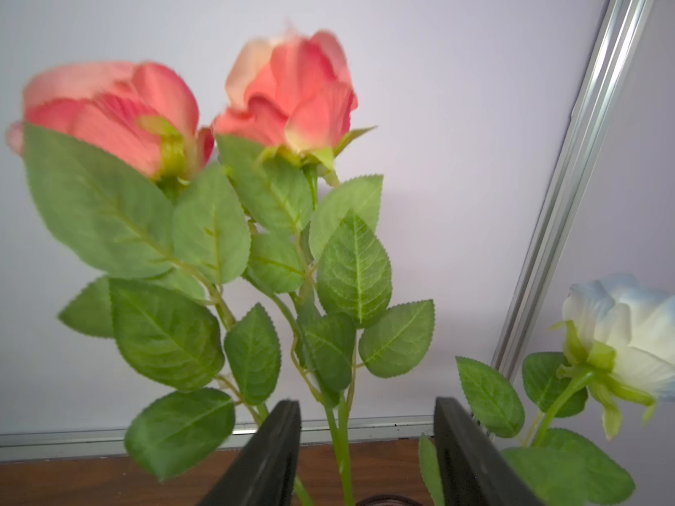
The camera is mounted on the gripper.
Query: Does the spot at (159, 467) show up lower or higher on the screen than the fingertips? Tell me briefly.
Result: The spot at (159, 467) is lower in the image.
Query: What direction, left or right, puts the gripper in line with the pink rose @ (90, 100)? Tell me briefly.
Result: left
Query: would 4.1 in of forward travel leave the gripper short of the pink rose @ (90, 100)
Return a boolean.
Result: False
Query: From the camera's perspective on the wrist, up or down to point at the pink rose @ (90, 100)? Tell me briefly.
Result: In the picture, up.
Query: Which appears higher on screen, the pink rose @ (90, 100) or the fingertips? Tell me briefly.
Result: In the photo, the pink rose @ (90, 100) appears higher than the fingertips.
